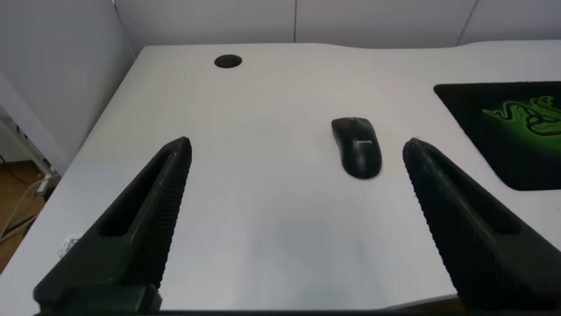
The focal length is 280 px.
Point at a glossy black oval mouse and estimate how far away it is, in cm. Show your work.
Pixel: (357, 147)
Endpoints: (340, 152), (377, 141)
Size in the image = √((377 − 340)² + (152 − 141)²) = 39 px
Physical size ≈ 5.1 cm
Distance from the camera = focal length × physical size / size in the image = 280 × 5.1 / 39 = 36.6 cm
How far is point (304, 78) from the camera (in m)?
0.559
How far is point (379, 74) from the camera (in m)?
0.568
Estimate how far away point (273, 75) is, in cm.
56.7
